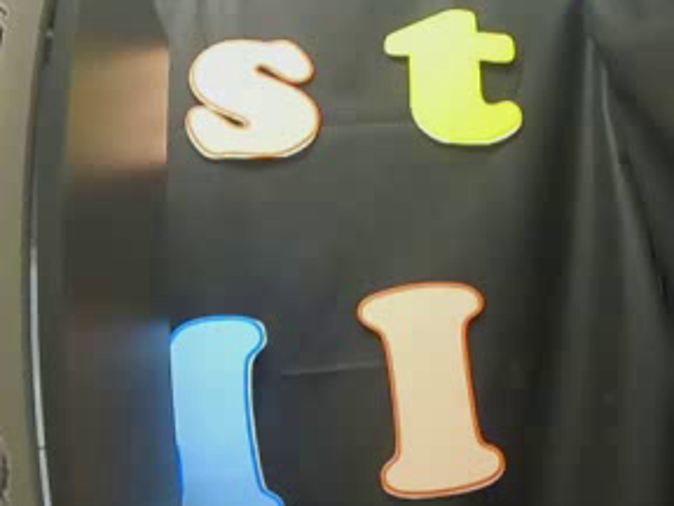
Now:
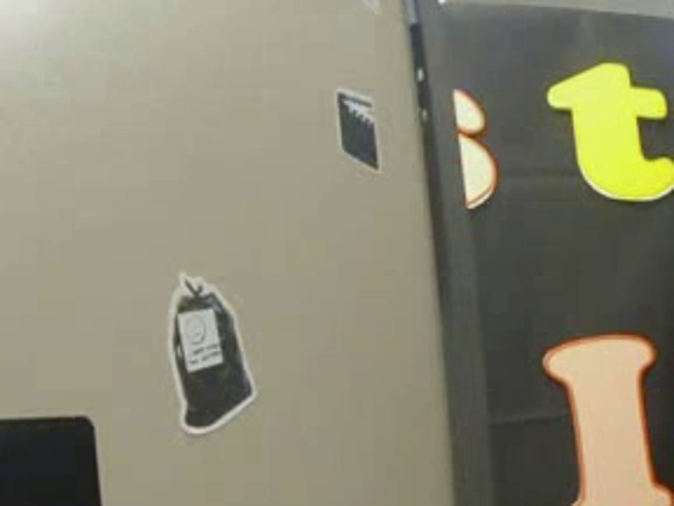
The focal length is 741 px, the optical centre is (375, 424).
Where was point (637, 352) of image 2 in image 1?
[463, 301]
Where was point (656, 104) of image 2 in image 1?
[502, 48]
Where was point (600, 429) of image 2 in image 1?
[418, 383]
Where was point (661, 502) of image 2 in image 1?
[488, 463]
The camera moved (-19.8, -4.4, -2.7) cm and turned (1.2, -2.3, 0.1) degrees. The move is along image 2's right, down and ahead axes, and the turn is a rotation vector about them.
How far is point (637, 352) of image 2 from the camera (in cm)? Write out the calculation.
In image 1: (463, 301)
Lens distortion: too large to triangulate
Depth by eye ≈ 92.8 cm
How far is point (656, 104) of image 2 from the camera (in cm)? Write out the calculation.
In image 1: (502, 48)
Lens distortion: too large to triangulate
Depth by eye ≈ 95.6 cm
